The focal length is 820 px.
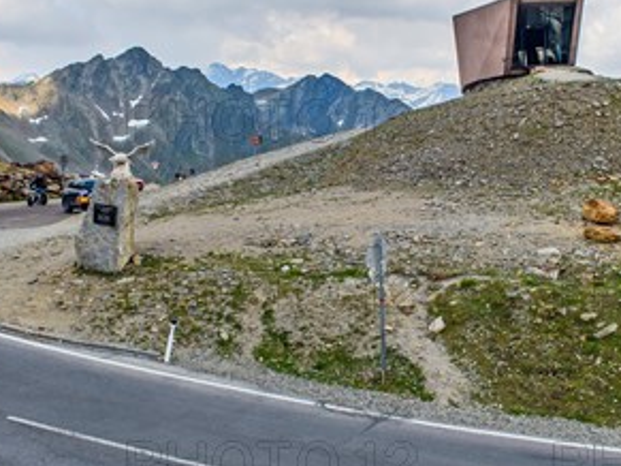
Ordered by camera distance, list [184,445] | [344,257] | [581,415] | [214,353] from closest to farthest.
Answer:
1. [184,445]
2. [581,415]
3. [214,353]
4. [344,257]

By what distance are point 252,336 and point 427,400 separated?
4.35 m

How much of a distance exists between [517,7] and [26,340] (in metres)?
41.5

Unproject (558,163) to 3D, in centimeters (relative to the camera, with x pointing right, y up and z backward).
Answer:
(971, 272, -3189)

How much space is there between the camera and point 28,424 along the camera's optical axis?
12.9 m

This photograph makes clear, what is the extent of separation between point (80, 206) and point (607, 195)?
2544 cm

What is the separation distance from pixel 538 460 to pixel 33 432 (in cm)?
746

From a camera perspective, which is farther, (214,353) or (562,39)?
(562,39)

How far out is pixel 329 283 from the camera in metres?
19.8

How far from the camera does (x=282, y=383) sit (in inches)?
616

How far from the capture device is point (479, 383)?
1571 cm

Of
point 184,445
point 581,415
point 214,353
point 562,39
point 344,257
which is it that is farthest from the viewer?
point 562,39

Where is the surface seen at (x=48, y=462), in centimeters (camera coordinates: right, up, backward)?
(-353, -308, -1145)

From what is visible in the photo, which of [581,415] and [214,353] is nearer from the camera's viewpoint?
[581,415]

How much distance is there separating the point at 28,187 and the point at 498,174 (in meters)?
30.8

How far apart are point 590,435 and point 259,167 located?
95.2ft

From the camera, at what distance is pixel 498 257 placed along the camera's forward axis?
2100 cm

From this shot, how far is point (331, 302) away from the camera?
62.0 ft

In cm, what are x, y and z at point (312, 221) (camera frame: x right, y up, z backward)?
(8, 39, -2652)

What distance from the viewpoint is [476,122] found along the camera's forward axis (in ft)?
121

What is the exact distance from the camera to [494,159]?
33041 millimetres

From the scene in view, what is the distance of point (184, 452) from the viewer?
1202 cm

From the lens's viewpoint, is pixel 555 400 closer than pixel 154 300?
Yes
